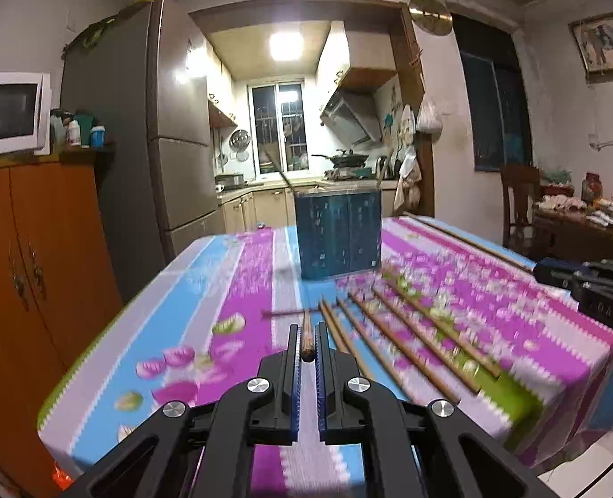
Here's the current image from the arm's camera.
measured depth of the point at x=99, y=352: 27.0 cm.
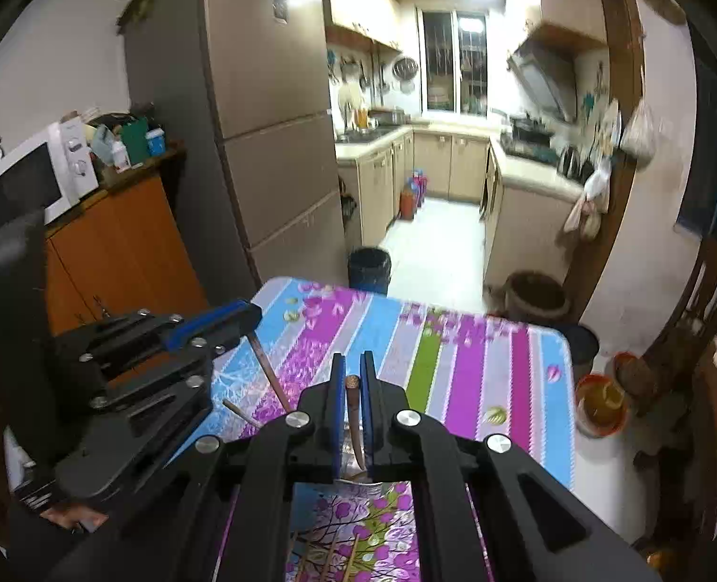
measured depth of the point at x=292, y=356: 58.2 cm.
